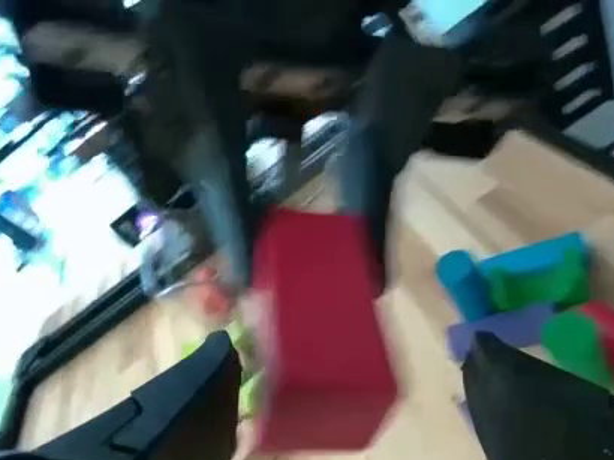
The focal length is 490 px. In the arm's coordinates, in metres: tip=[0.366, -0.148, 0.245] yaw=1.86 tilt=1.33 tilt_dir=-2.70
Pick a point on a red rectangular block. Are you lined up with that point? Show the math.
Red rectangular block: pixel (328, 396)
Going straight down, the gripper lands at: (350, 358)
Error right in the image ≈ -0.003 m
Error up in the image ≈ -0.013 m
Image right, in the arm's axes = (cos(yaw), sin(yaw)) = (cos(1.86), sin(1.86)) = (-0.285, 0.958)
Image up, in the arm's axes = (-sin(yaw), cos(yaw)) = (-0.958, -0.285)
Move = error right × image right + error up × image up = -0.003 × (-0.285, 0.958) + (-0.013) × (-0.958, -0.285) = (0.013, 0.001) m
New position = tip + move = (0.366, -0.148) + (0.013, 0.001) = (0.379, -0.147) m
Length of the move = √(0.013² + 0.001²) = 0.013 m
Lined up (within 0.02 m)? 0.013 < 0.02, so yes
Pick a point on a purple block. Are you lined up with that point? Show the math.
Purple block: pixel (515, 327)
Going straight down, the gripper lands at: (350, 358)
Error right in the image ≈ 0.036 m
Error up in the image ≈ 0.171 m
Image right, in the arm's axes = (cos(yaw), sin(yaw)) = (cos(1.86), sin(1.86)) = (-0.285, 0.958)
Image up, in the arm's axes = (-sin(yaw), cos(yaw)) = (-0.958, -0.285)
Move = error right × image right + error up × image up = 0.036 × (-0.285, 0.958) + 0.171 × (-0.958, -0.285) = (-0.174, -0.014) m
New position = tip + move = (0.366, -0.148) + (-0.174, -0.014) = (0.192, -0.162) m
Length of the move = √((-0.174)² + (-0.014)²) = 0.175 m
Lined up (within 0.02 m)? 0.175 ≥ 0.02, so no
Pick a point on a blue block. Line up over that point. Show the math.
Blue block: pixel (461, 279)
Going straight down, the gripper lands at: (350, 358)
Error right in the image ≈ 0.019 m
Error up in the image ≈ 0.185 m
Image right, in the arm's axes = (cos(yaw), sin(yaw)) = (cos(1.86), sin(1.86)) = (-0.285, 0.958)
Image up, in the arm's axes = (-sin(yaw), cos(yaw)) = (-0.958, -0.285)
Move = error right × image right + error up × image up = 0.019 × (-0.285, 0.958) + 0.185 × (-0.958, -0.285) = (-0.183, -0.035) m
New position = tip + move = (0.366, -0.148) + (-0.183, -0.035) = (0.183, -0.183) m
Length of the move = √((-0.183)² + (-0.035)²) = 0.186 m
Already lined up (within 0.02 m)? 0.186 ≥ 0.02, so no
